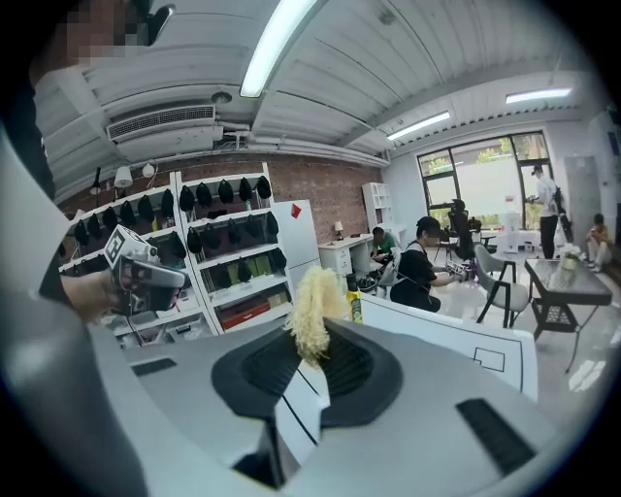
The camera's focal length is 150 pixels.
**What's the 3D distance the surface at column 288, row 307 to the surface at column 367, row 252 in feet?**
Approx. 5.7 feet

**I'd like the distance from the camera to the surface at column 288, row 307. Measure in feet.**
Approx. 6.2 feet

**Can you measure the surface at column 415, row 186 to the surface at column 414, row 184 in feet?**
Approx. 0.2 feet

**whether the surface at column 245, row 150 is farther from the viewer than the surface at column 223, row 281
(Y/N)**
Y

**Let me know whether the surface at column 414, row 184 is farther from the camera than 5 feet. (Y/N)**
Y

